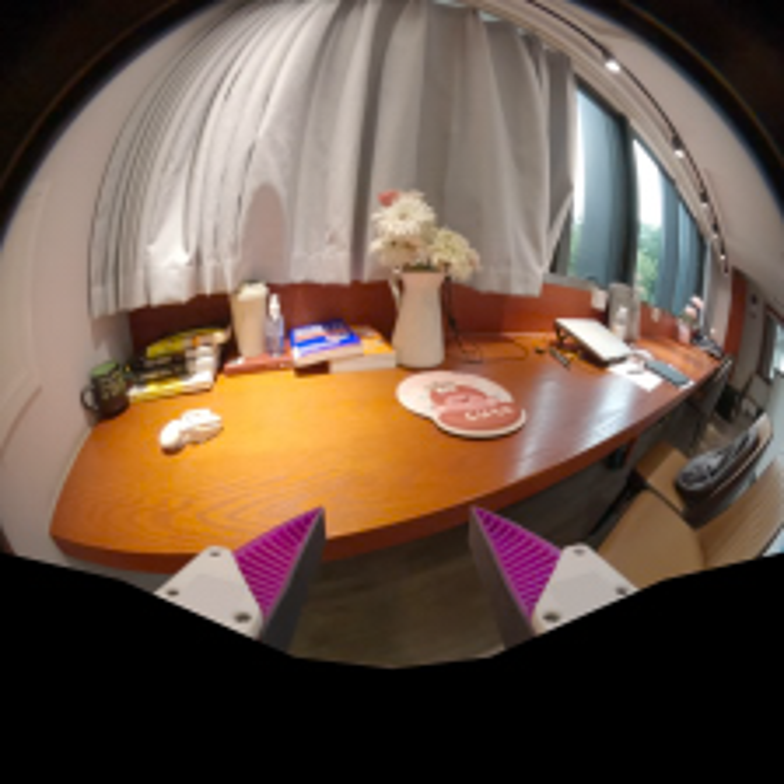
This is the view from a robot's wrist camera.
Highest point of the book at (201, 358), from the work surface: 6.9 cm
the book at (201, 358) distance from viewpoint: 55.2 cm
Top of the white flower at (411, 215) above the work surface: 37.6 cm
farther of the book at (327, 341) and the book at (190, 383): The book at (327, 341)
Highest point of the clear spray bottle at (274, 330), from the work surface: 14.6 cm
